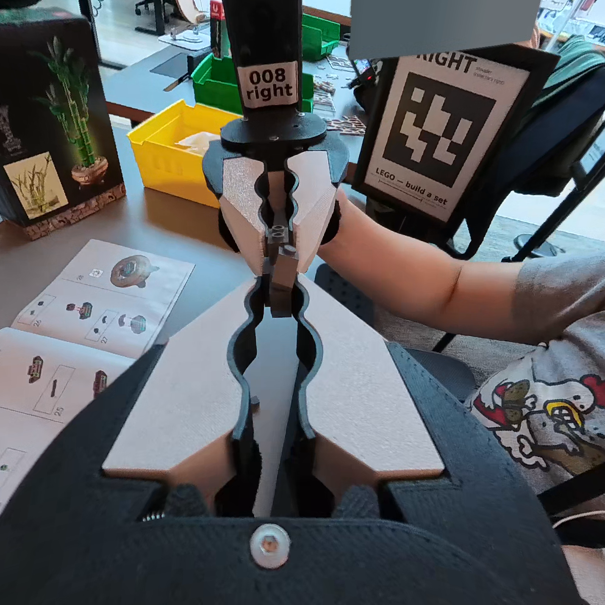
Q1. i need the depth for the surface at (117, 42)
(Unit: inches)
A1. 134.3

Q2. In this image, which is closer: the surface at (20, 133) or the surface at (12, 594)?
A2. surface at (12, 594)

Q3. Give me the range from the camera to the surface at (342, 210). (Unit: inches)
A3. 12.7

Q4. What's the camera-distance offset of the surface at (551, 313) beyond the surface at (369, 600) in inches?
A4. 13.0

Q5. Under 5 inches from the camera, the surface at (529, 524)?
A5. Yes.

